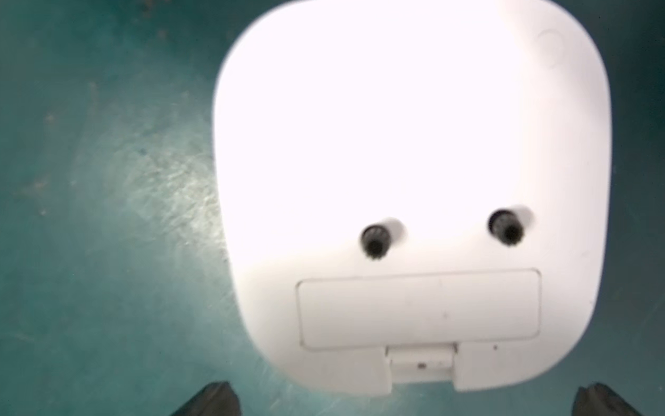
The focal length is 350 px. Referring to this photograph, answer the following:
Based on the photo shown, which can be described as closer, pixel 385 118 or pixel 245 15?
pixel 385 118

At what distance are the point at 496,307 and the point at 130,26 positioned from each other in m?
0.14

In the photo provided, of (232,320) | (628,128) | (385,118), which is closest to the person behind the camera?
(385,118)

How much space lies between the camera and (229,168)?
0.293ft

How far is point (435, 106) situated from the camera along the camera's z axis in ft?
0.26

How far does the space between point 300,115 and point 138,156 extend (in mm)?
75

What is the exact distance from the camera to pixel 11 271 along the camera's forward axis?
148mm

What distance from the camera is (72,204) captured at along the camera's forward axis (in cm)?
14.0

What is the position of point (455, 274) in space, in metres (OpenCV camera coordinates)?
(0.031, 0.015, 0.085)

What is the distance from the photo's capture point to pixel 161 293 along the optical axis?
14.2 centimetres

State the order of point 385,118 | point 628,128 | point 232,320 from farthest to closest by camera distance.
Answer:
point 232,320
point 628,128
point 385,118

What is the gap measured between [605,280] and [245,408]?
0.14 m

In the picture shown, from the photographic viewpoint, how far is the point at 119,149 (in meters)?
0.13

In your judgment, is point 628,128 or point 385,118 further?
point 628,128

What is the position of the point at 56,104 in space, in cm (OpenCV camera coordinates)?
(-8.7, -3.2, 13.3)

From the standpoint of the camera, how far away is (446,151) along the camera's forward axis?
3.12 inches

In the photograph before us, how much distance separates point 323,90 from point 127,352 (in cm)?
12.4

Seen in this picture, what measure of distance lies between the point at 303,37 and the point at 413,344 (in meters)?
0.07

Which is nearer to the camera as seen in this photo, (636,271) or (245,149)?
(245,149)

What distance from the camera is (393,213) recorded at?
84 mm

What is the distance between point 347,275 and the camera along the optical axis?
3.49 inches

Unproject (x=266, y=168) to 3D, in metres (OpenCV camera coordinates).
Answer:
(-0.014, -0.009, 0.087)

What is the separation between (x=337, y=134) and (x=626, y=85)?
0.10 meters
